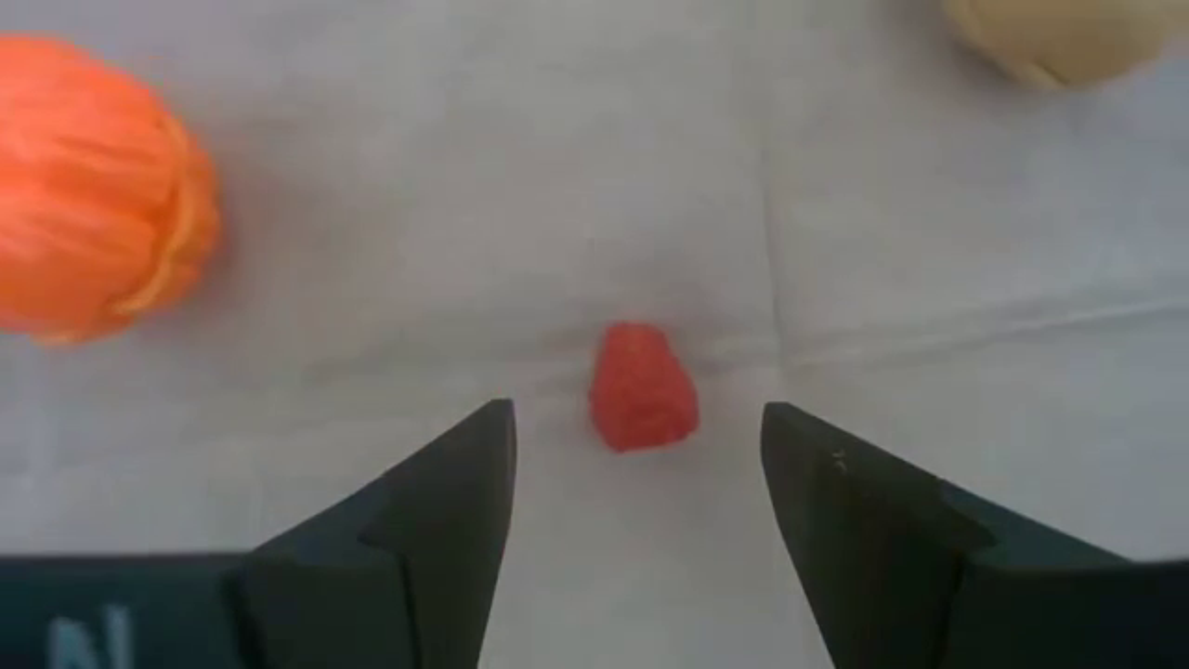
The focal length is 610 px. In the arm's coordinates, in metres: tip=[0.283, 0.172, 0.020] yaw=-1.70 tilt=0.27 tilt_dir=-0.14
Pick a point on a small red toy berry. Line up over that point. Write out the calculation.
Small red toy berry: at (643, 387)
Where the gripper would land: (644, 416)
Error right in the image ~ -0.001 m
Error up in the image ~ 0.005 m
Image right, in the arm's axes = (cos(yaw), sin(yaw)) = (cos(-1.70), sin(-1.70)) = (-0.129, -0.992)
Image up, in the arm's axes = (-sin(yaw), cos(yaw)) = (0.992, -0.129)
Move = error right * image right + error up * image up = -0.001 * (-0.129, -0.992) + 0.005 * (0.992, -0.129) = (0.005, 0.000) m
New position = tip + move = (0.283, 0.172) + (0.005, 0.000) = (0.288, 0.172) m
Distance to move = sqrt(0.005**2 + 0.000**2) = 0.005 m
Lined up before the move (within 0.02 m)? 0.005 < 0.02, so yes
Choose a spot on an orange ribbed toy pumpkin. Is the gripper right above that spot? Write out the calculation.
Orange ribbed toy pumpkin: at (90, 188)
Where the gripper would land: (644, 416)
Error right in the image ~ -0.090 m
Error up in the image ~ 0.042 m
Image right, in the arm's axes = (cos(yaw), sin(yaw)) = (cos(-1.70), sin(-1.70)) = (-0.129, -0.992)
Image up, in the arm's axes = (-sin(yaw), cos(yaw)) = (0.992, -0.129)
Move = error right * image right + error up * image up = -0.090 * (-0.129, -0.992) + 0.042 * (0.992, -0.129) = (0.053, 0.084) m
New position = tip + move = (0.283, 0.172) + (0.053, 0.084) = (0.336, 0.256) m
Distance to move = sqrt(0.053**2 + 0.084**2) = 0.099 m
Lined up (within 0.02 m)? 0.099 >= 0.02, so no
